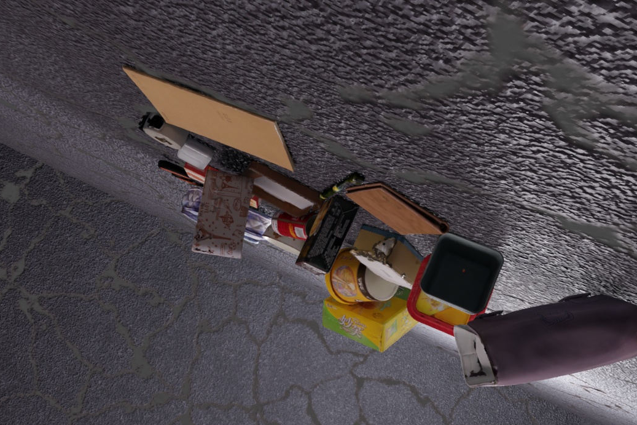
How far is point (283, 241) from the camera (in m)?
1.18
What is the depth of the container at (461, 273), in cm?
79.7
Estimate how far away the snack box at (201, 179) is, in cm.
108.7
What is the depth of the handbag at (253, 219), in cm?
127.5
